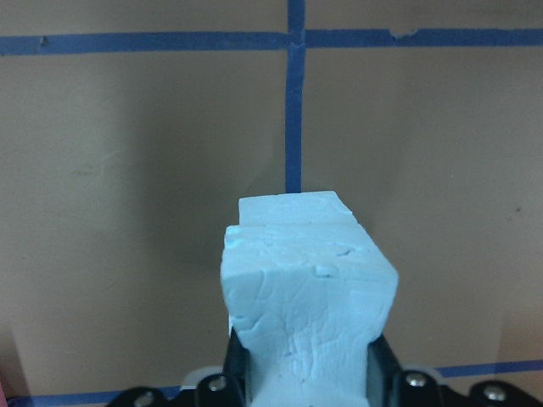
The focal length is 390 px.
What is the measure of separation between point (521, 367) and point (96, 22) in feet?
1.237

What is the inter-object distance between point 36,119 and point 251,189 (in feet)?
0.425

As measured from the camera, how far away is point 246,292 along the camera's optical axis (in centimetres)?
13.4

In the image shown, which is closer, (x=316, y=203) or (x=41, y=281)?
(x=316, y=203)

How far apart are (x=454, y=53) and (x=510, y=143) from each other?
2.73 inches

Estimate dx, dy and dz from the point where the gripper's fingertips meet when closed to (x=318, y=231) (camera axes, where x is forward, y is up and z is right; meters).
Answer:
(0.012, 0.046, 0.007)

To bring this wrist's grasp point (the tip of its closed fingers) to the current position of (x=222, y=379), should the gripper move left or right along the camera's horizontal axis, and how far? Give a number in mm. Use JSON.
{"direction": "left", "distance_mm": 27}

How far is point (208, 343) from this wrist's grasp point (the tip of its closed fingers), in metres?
0.137

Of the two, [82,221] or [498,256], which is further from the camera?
[498,256]

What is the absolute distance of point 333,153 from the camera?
0.243 metres

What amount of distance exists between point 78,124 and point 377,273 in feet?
0.619

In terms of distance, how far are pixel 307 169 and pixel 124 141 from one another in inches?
4.37

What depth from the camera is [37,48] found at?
8.43 inches

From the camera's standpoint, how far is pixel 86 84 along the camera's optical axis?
0.221 meters

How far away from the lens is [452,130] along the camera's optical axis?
0.801 feet

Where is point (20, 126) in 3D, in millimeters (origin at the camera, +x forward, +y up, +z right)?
(225, 45, -145)

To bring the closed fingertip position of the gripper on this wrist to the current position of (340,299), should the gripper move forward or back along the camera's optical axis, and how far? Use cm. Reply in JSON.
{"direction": "back", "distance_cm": 2.4}

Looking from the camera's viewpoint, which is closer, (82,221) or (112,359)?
(82,221)

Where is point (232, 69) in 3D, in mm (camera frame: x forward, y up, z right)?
(225, 77, -24)

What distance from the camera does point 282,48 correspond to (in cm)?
22.3

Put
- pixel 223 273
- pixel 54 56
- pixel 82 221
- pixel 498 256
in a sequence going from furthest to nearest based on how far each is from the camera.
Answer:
pixel 498 256
pixel 82 221
pixel 54 56
pixel 223 273

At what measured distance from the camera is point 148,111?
8.98 inches

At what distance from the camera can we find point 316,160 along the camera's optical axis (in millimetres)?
244

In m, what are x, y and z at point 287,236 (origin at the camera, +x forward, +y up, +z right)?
(0.165, -0.013, 0.006)

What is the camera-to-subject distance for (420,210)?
25.9 cm

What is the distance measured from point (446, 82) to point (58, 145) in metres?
0.233

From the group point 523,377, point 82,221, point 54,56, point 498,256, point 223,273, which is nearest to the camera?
point 223,273
